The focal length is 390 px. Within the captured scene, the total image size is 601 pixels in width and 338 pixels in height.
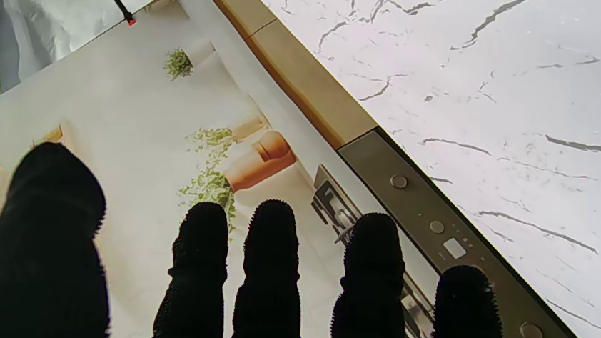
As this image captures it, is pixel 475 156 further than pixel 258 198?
No

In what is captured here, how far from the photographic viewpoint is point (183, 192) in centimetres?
73.7

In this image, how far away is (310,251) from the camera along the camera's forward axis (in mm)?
602

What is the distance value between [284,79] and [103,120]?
1.492 ft

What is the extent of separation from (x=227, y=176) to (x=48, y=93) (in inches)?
26.81

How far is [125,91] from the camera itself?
0.964m

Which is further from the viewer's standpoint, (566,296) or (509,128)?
(566,296)

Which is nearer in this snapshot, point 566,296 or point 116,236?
point 566,296

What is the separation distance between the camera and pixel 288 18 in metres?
0.599

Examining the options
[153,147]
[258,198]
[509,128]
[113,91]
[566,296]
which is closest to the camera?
[509,128]

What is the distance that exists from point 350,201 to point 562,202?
38.0cm

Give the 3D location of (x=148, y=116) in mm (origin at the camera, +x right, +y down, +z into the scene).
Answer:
(-351, -120, 890)

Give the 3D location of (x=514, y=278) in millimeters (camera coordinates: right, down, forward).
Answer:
(276, 142, 511)

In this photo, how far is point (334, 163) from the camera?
2.250 ft

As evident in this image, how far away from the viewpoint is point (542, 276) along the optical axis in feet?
1.092

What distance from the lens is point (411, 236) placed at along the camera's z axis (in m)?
0.575

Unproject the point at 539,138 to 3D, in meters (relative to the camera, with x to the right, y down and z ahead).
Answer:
(0.148, -0.018, 0.255)

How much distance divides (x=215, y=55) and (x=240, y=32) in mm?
84

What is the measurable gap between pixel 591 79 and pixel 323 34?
1.117 ft

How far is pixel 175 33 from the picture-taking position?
103.8 centimetres

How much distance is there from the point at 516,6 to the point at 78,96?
1.053 metres

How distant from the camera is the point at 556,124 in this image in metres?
0.238

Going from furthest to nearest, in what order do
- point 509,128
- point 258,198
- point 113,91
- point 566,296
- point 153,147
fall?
point 113,91 → point 153,147 → point 258,198 → point 566,296 → point 509,128
